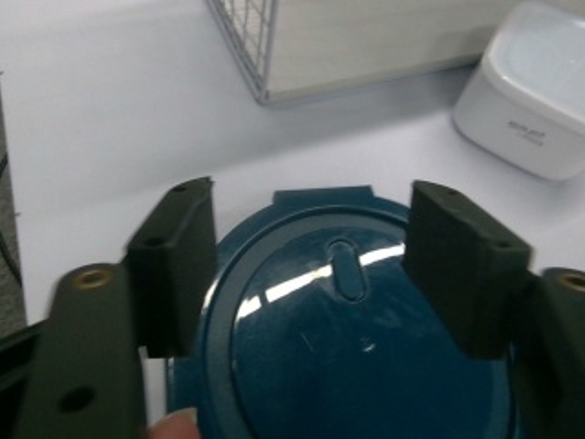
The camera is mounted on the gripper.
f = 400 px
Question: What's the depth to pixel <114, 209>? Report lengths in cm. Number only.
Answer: 24.6

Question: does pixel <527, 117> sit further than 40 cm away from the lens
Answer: no

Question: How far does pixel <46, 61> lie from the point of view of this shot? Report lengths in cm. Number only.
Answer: 29.7

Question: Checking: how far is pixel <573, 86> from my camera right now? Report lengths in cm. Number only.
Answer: 27.6

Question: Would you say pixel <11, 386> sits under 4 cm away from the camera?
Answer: no

